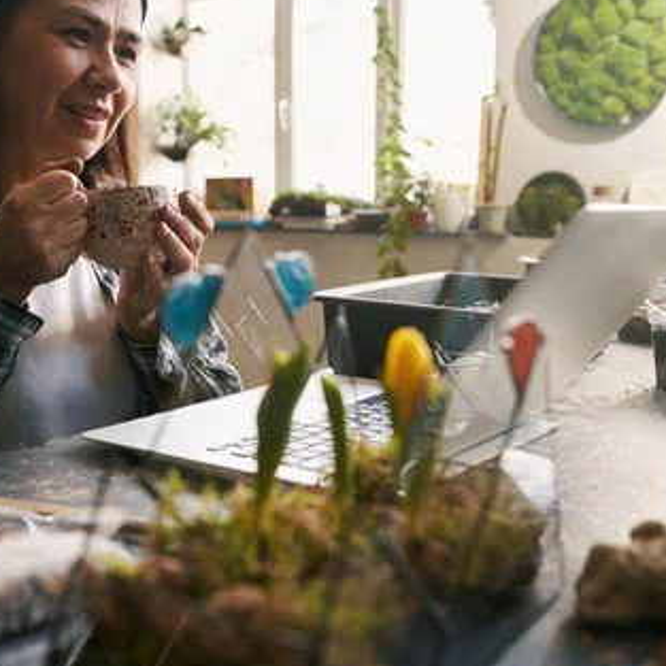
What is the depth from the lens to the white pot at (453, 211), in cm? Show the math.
Edge pixels: (451, 184), (451, 232)
Real size across the view: about 17.1 cm
Size in the image = 232 - 184 = 48 px
Focal length: about 960 px
Depth = focal length * real size / size in the image = 960 * 17.1 / 48 = 342.0 cm
